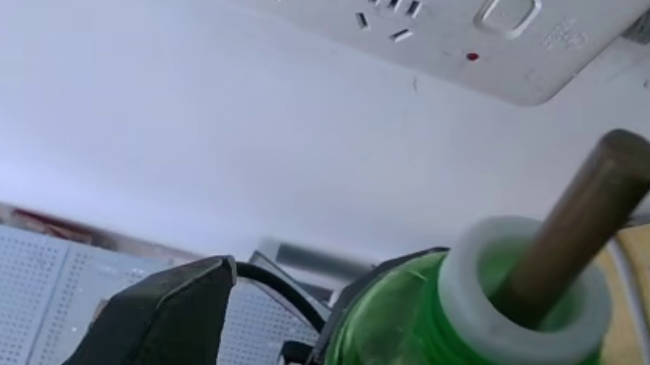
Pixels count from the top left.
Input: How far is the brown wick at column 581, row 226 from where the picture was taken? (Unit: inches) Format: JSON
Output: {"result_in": 2.7}
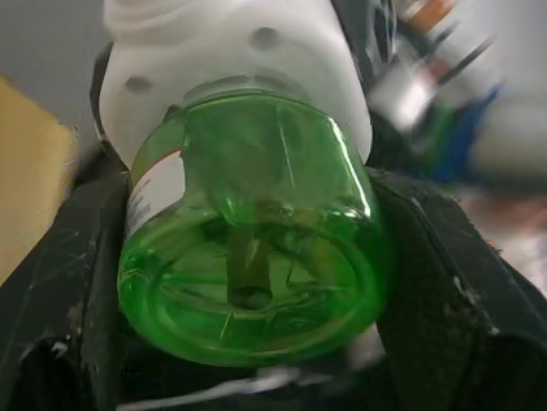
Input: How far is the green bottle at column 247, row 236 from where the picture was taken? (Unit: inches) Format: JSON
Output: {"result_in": 2.8}
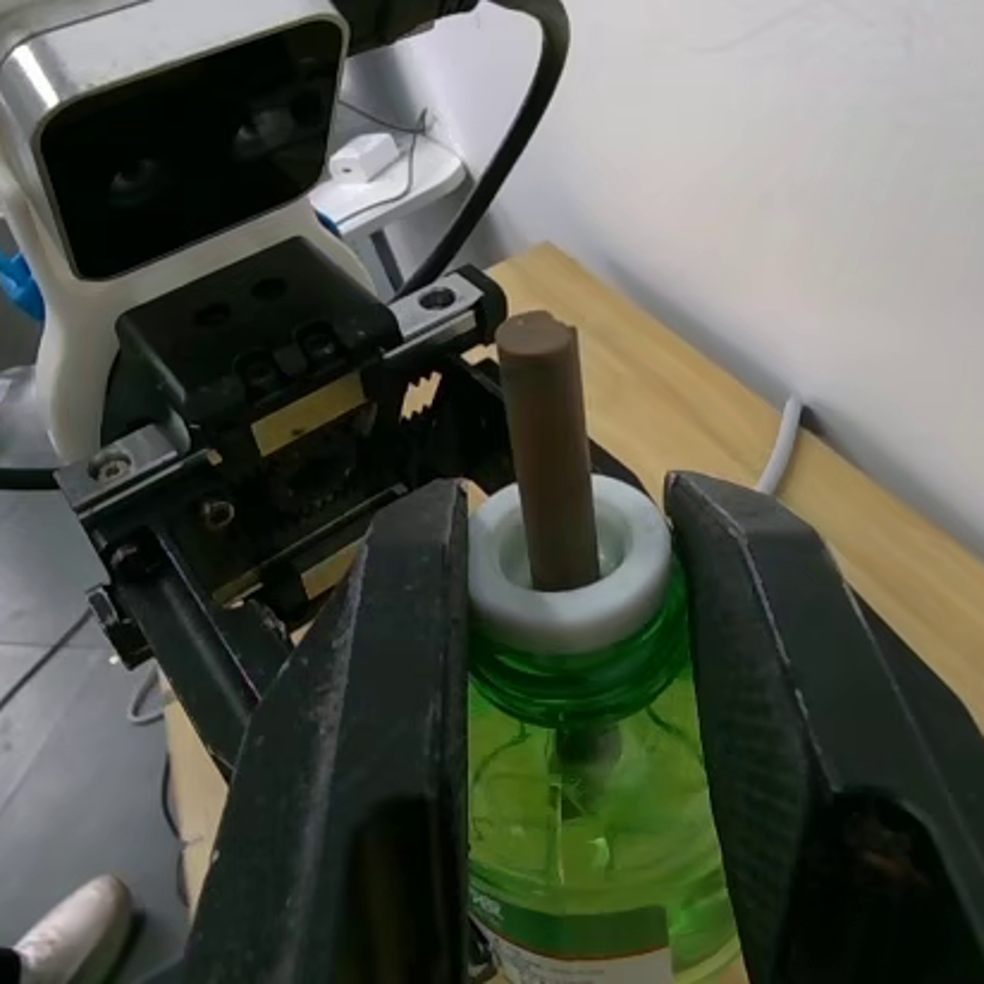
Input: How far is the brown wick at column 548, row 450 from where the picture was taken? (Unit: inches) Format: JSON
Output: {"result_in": 3.3}
